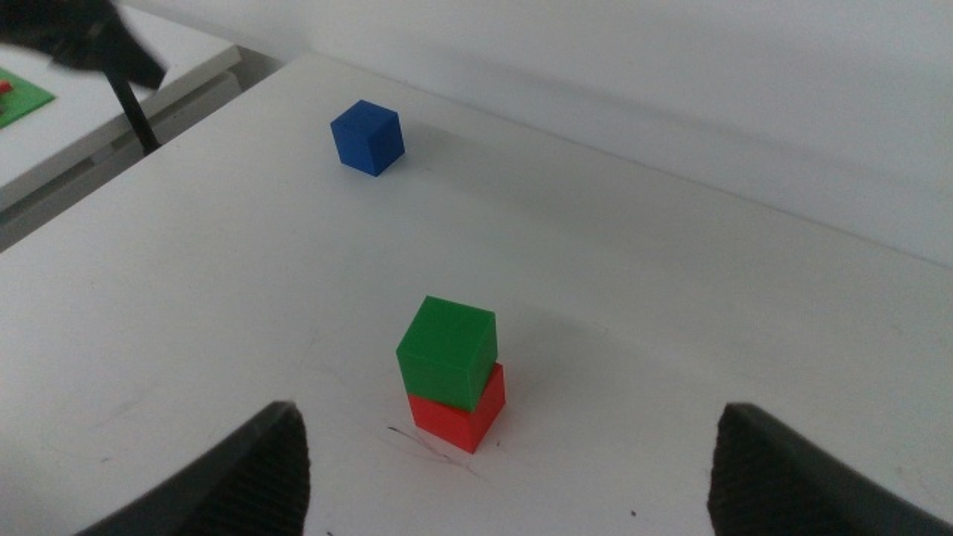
To crop the blue cube at (365, 128) out of the photo while keeping the green cube at (448, 344), which edge should you trim from: top or bottom? -> Top.
If a robot cleared objects in order of distance from the camera, nearest first, would the blue cube at (365, 128) be cleared before the green cube at (448, 344)? -> No.
In a depth visualization where nearer surfaces are drawn brighter, which would appear darker, the green cube at (448, 344) or the blue cube at (365, 128)? -> The blue cube.
